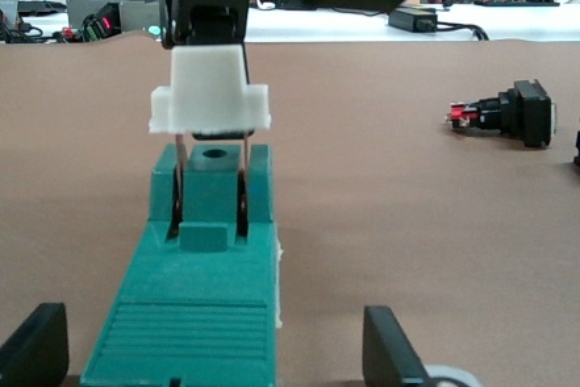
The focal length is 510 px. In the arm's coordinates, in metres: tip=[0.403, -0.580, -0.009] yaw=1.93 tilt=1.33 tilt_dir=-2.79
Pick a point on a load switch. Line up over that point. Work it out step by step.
Load switch: at (196, 312)
Going straight down, the gripper lands at: (215, 332)
Offset right in the image ≈ -0.003 m
Offset up in the image ≈ -0.027 m (measured in the arm's xy plane; from this camera angle, the point appears above the landing spot)
Image right, in the arm's axes = (cos(yaw), sin(yaw)) = (cos(1.93), sin(1.93)) = (-0.352, 0.936)
Image up, in the arm's axes = (-sin(yaw), cos(yaw)) = (-0.936, -0.352)
Move = offset right × image right + offset up × image up = -0.003 × (-0.352, 0.936) + (-0.027) × (-0.936, -0.352) = (0.026, 0.007) m
Goal = tip + move = (0.403, -0.580) + (0.026, 0.007) = (0.429, -0.573) m
Length of the move = √(0.026² + 0.007²) = 0.027 m
Lined up before moving (within 0.02 m)? 0.027 ≥ 0.02, so no
